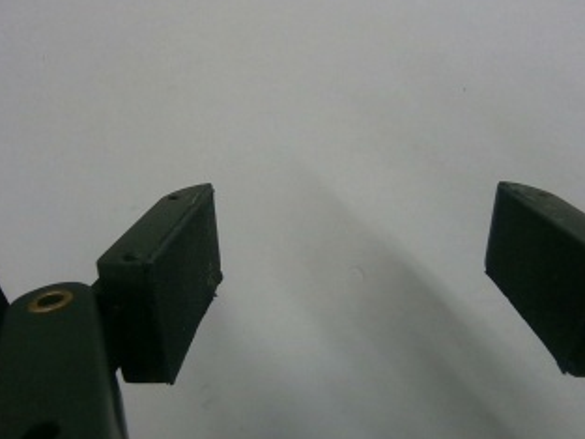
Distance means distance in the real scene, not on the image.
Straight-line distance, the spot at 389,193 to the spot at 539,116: 6.6 cm.
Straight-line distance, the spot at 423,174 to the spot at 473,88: 4.6 cm.
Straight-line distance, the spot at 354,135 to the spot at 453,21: 7.4 cm.
